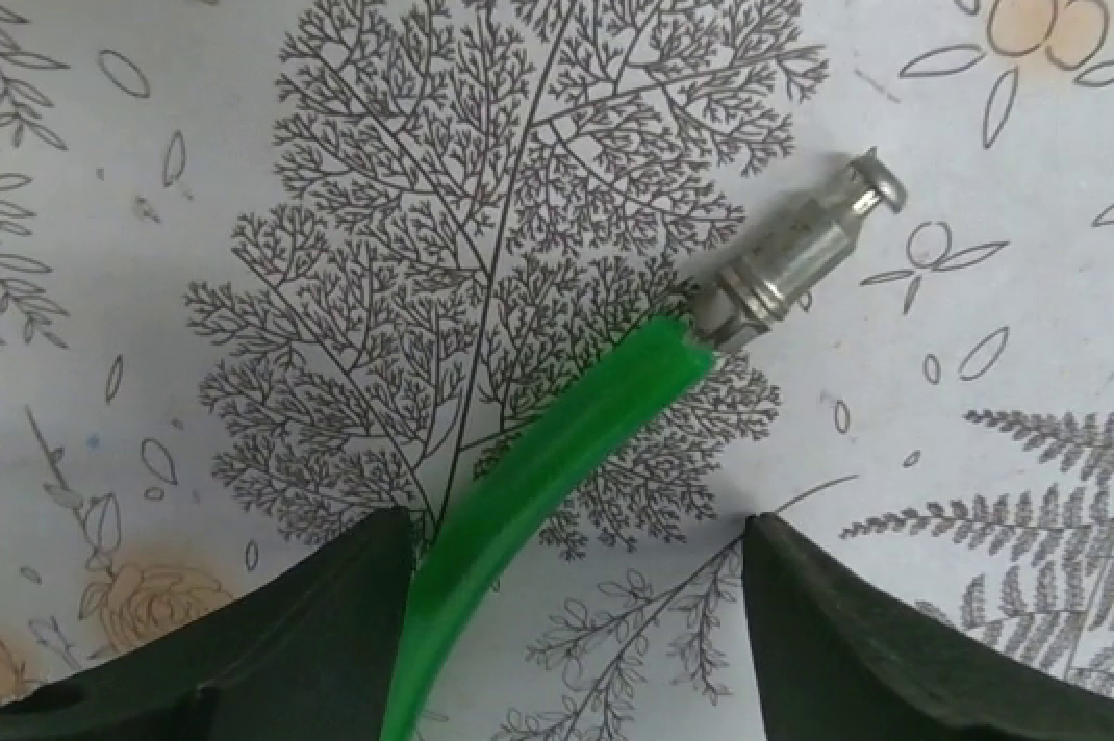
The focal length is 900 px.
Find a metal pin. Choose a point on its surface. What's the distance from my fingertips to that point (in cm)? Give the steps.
Where the fingertips would meet: at (578, 526), depth ≈ 14.9 cm
Metal pin: at (754, 288), depth ≈ 13.1 cm
Ahead = object depth - fingertip depth = 13.1 - 14.9 = -1.8 cm
Right of the fingertips ≈ 2.6 cm
Down from the fingertips ≈ -3.7 cm
Total distance = sqrt(ahead^2 + right^2 + down^2) = sqrt((-1.8)^2 + 2.6^2 + (-3.7)^2) = 4.9 cm
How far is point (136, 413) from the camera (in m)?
0.141
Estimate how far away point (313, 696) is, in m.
0.095
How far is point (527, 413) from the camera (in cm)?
14.2
